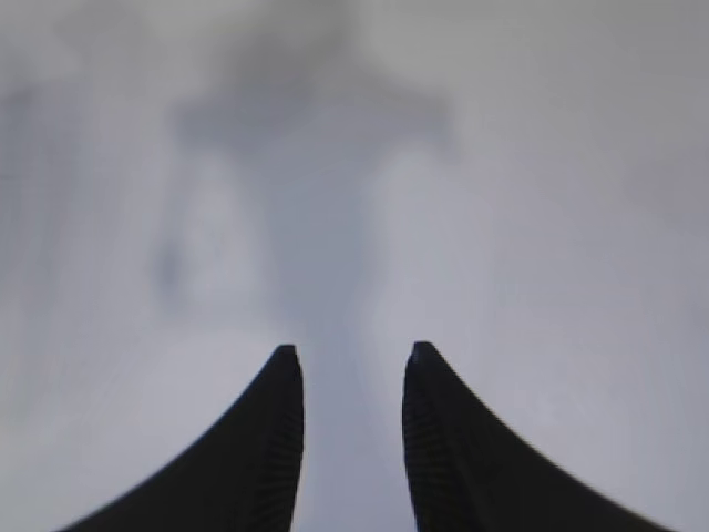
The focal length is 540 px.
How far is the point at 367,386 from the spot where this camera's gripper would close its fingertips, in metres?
0.240

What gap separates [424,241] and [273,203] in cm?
10.1

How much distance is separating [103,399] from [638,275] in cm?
35.6

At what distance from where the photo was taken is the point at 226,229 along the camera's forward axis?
0.337 meters

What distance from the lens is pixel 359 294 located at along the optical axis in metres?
0.350

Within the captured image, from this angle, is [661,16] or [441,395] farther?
[661,16]

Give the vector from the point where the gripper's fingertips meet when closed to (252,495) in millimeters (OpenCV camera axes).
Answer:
(-12, 5, -55)

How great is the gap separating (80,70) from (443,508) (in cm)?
33.1

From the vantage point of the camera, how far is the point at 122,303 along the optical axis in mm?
329

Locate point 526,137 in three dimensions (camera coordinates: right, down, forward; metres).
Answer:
(0.113, -0.072, 0.364)

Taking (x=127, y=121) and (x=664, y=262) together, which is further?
(x=664, y=262)

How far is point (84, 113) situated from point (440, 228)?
0.749 ft

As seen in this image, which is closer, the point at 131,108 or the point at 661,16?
the point at 131,108

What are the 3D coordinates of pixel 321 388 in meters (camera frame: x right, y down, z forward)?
(-0.022, 0.091, 0.347)

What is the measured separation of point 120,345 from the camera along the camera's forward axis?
330 millimetres

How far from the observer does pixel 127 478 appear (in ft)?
1.091

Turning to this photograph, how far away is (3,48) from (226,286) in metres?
0.188

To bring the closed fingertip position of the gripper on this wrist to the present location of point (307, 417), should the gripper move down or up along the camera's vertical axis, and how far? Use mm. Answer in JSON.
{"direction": "down", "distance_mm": 84}

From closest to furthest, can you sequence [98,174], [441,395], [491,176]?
[441,395]
[98,174]
[491,176]

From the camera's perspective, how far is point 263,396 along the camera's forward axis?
0.305 feet

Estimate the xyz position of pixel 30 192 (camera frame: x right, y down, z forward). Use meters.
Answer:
(-0.191, -0.031, 0.321)

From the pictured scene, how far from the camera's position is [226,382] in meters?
0.339

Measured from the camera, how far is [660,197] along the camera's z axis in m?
0.378

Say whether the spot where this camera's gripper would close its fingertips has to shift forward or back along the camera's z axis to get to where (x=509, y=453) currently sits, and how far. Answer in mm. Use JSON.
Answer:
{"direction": "back", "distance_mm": 45}

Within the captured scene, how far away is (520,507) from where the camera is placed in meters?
0.063

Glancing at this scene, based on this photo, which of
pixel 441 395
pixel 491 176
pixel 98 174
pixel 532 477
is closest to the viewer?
pixel 532 477

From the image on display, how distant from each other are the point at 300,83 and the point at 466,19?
4.61 inches
